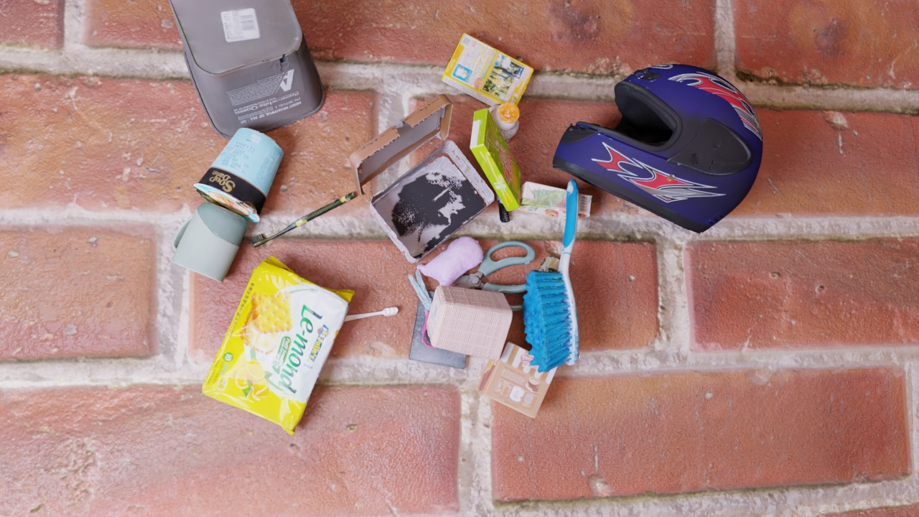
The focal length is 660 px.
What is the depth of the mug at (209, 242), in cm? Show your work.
Edge pixels: (222, 207), (195, 272)
True span across the line of sight ~ 11.0 cm
Span in pixels = sqrt((222 - 195)**2 + (272 - 207)**2) = 70 px
Distance from the camera = focal length * true span / span in pixels = 660 * 11.0 / 70 = 103.7 cm
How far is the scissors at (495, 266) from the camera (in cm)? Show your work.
Edge pixels: (454, 284), (525, 284)
True span across the line of sight ~ 12.0 cm
Span in pixels = 525 - 454 = 71 px
Distance from the camera = focal length * true span / span in pixels = 660 * 12.0 / 71 = 111.5 cm
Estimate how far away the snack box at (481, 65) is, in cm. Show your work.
Edge pixels: (451, 56), (524, 93)
True span across the line of sight ~ 14.2 cm
Span in pixels = sqrt((524 - 451)**2 + (93 - 56)**2) = 82 px
Distance from the camera = focal length * true span / span in pixels = 660 * 14.2 / 82 = 114.3 cm
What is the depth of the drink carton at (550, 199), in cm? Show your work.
Edge pixels: (521, 195), (591, 208)
True span across the line of sight ~ 12.2 cm
Span in pixels = sqrt((591 - 521)**2 + (208 - 195)**2) = 71 px
Distance from the camera = focal length * true span / span in pixels = 660 * 12.2 / 71 = 113.4 cm
